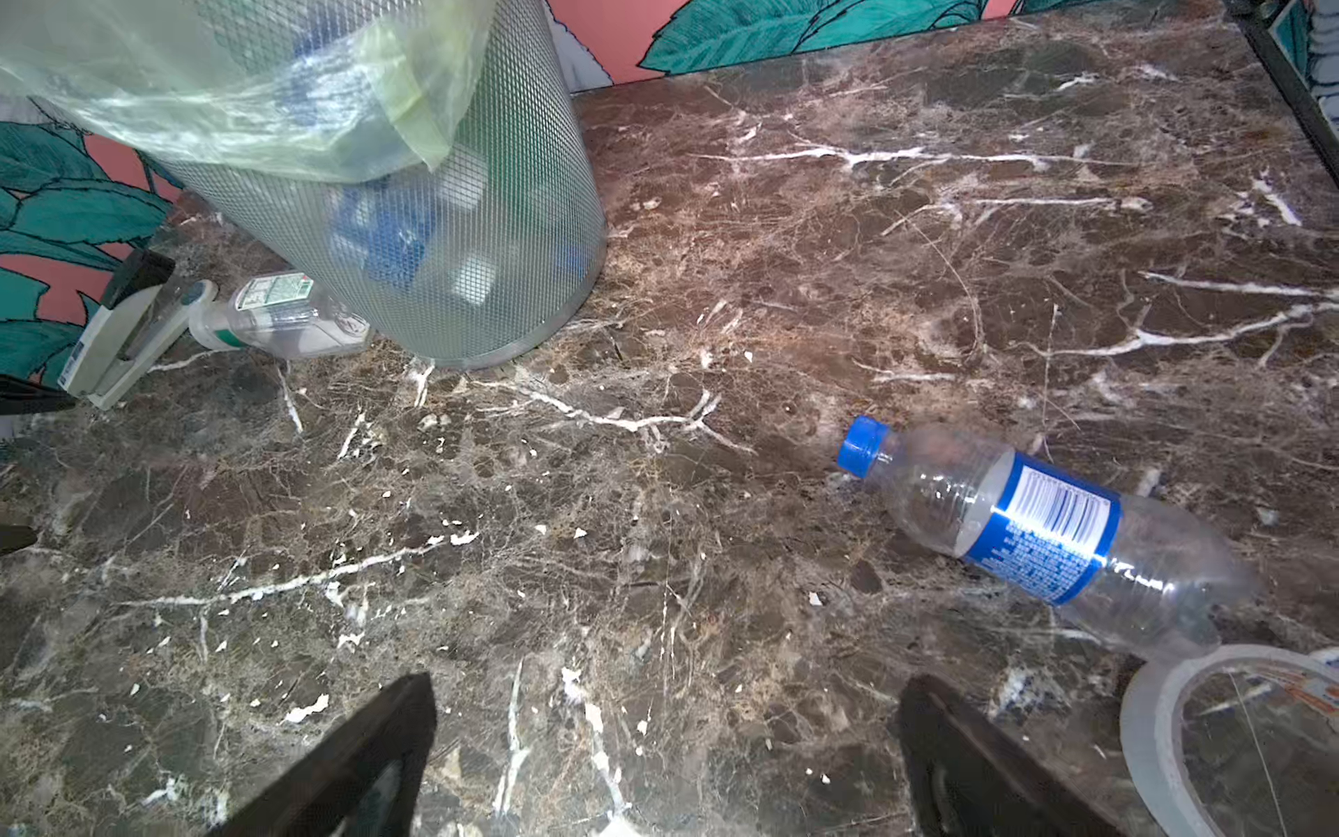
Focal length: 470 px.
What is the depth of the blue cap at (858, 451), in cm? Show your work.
True size ≈ 2.9 cm
Edges: (848, 471), (874, 420)
Size in the image = √((874 − 848)² + (471 − 420)²) = 57 px
Distance = focal length × true size ÷ size in the image = 470 × 2.9 ÷ 57 = 23.9 cm
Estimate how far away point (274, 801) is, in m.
0.063
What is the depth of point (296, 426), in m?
0.403
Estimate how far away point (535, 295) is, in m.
0.345
